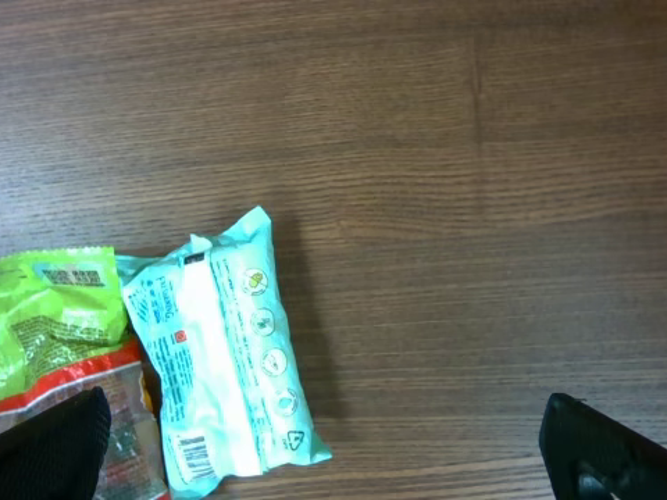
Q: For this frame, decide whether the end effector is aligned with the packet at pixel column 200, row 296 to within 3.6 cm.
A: No.
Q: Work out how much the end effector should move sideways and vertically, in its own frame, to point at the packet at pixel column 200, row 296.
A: 5.8 cm left; 3.5 cm down.
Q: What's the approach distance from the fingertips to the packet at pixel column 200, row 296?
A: 10.7 cm.
